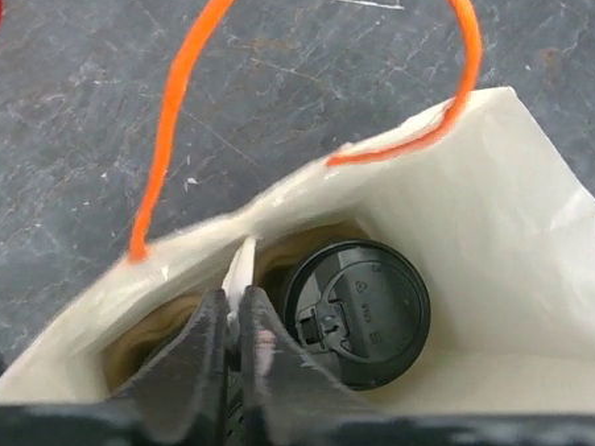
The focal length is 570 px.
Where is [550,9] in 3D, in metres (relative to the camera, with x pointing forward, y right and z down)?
(0.536, 0.226, -0.192)

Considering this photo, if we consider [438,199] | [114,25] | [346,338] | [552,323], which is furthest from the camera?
[114,25]

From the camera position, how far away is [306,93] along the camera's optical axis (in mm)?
482

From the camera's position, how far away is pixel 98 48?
1.504 ft

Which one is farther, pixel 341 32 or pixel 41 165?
pixel 341 32

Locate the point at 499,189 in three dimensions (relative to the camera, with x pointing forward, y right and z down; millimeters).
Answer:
(241, 81, -14)

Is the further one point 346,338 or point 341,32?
point 341,32

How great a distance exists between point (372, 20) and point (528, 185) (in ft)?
1.058

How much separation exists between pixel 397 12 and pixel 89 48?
267 mm

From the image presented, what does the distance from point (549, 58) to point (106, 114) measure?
1.274ft

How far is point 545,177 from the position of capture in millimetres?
218

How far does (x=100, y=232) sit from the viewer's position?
1.421 ft

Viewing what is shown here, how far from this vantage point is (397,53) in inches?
19.80

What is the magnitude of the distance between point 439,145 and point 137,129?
0.905 ft

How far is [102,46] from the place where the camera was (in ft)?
1.506

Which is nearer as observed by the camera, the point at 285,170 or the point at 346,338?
the point at 346,338

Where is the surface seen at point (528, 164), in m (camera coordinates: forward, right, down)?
(0.221, 0.085, -0.022)

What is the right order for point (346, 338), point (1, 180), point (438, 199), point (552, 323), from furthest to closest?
point (1, 180) → point (346, 338) → point (438, 199) → point (552, 323)

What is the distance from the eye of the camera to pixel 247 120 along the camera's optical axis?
0.469 m

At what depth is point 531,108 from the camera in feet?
1.691

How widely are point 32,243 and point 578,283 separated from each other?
14.49 inches

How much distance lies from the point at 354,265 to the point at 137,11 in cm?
29.6

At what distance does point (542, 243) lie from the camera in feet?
0.761
